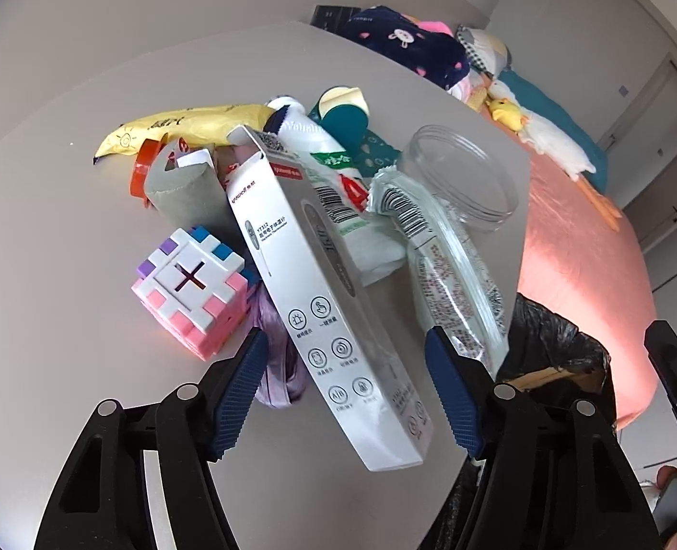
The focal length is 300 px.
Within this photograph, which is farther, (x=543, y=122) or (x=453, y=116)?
(x=543, y=122)

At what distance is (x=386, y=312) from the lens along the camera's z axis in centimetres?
16.7

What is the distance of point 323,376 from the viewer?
10.8 centimetres

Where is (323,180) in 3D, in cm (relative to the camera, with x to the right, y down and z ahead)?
(-0.8, -5.0, 15.0)

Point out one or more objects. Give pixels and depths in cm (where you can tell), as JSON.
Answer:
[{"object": "white thermometer box", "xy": [327, 291], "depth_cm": 10.4}, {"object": "clear jar", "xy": [461, 176]}, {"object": "grey desk", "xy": [59, 229]}, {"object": "pink-and-white cube", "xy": [188, 291], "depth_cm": 9.8}]

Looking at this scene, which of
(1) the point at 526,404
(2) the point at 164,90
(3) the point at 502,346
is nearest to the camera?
(1) the point at 526,404

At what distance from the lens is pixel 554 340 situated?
0.347m

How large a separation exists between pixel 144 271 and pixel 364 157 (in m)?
0.187

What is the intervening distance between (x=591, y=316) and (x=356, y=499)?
108.9 cm

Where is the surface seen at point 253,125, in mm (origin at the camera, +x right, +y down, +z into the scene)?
(-47, -81, 143)

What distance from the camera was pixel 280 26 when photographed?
14.47 inches

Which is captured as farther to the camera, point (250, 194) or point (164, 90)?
point (164, 90)

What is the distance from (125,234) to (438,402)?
0.671 ft

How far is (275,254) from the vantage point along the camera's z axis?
11.0 centimetres

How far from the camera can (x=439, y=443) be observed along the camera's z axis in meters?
0.136

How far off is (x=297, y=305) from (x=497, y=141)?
39.7 centimetres

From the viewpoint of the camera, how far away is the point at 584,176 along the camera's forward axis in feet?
4.056

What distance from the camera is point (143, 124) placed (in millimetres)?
152
